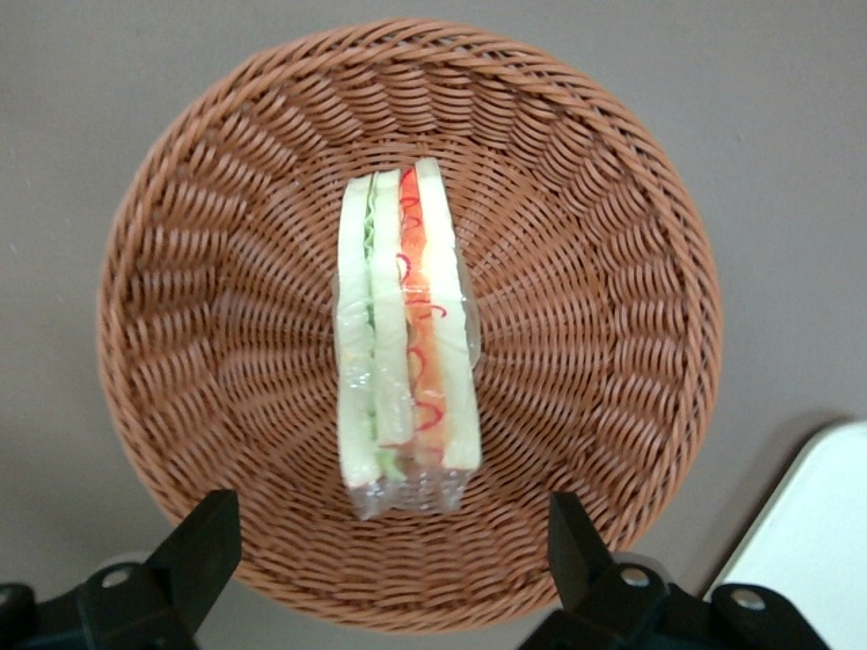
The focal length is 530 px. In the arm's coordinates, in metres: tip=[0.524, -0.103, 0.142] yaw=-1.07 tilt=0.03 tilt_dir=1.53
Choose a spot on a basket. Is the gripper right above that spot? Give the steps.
Basket: pixel (598, 244)
Going straight down, the gripper lands at: (401, 486)
Error right in the image ~ 0.094 m
Error up in the image ~ 0.080 m
Image right, in the arm's axes = (cos(yaw), sin(yaw)) = (cos(-1.07), sin(-1.07)) = (0.480, -0.877)
Image up, in the arm's axes = (-sin(yaw), cos(yaw)) = (0.877, 0.480)
Move = error right * image right + error up * image up = 0.094 * (0.480, -0.877) + 0.080 * (0.877, 0.480) = (0.115, -0.044) m
Goal = tip + move = (0.524, -0.103) + (0.115, -0.044) = (0.639, -0.147) m
Length of the move = sqrt(0.115**2 + (-0.044)**2) = 0.123 m
Lined up (within 0.02 m)? 0.123 >= 0.02, so no
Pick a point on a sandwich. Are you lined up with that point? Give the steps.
Sandwich: pixel (403, 345)
Going straight down, the gripper lands at: (401, 486)
Error right in the image ~ 0.000 m
Error up in the image ~ 0.043 m
Image right, in the arm's axes = (cos(yaw), sin(yaw)) = (cos(-1.07), sin(-1.07)) = (0.480, -0.877)
Image up, in the arm's axes = (-sin(yaw), cos(yaw)) = (0.877, 0.480)
Move = error right * image right + error up * image up = 0.000 * (0.480, -0.877) + 0.043 * (0.877, 0.480) = (0.038, 0.021) m
Goal = tip + move = (0.524, -0.103) + (0.038, 0.021) = (0.562, -0.082) m
Length of the move = sqrt(0.038**2 + 0.021**2) = 0.043 m
Lined up (within 0.02 m)? 0.043 >= 0.02, so no
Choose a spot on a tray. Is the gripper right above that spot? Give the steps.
Tray: pixel (813, 542)
Going straight down, the gripper lands at: (401, 486)
Error right in the image ~ 0.234 m
Error up in the image ~ -0.096 m
Image right, in the arm's axes = (cos(yaw), sin(yaw)) = (cos(-1.07), sin(-1.07)) = (0.480, -0.877)
Image up, in the arm's axes = (-sin(yaw), cos(yaw)) = (0.877, 0.480)
Move = error right * image right + error up * image up = 0.234 * (0.480, -0.877) + (-0.096) * (0.877, 0.480) = (0.028, -0.251) m
Goal = tip + move = (0.524, -0.103) + (0.028, -0.251) = (0.552, -0.354) m
Length of the move = sqrt(0.028**2 + (-0.251)**2) = 0.253 m
Lined up (within 0.02 m)? 0.253 >= 0.02, so no
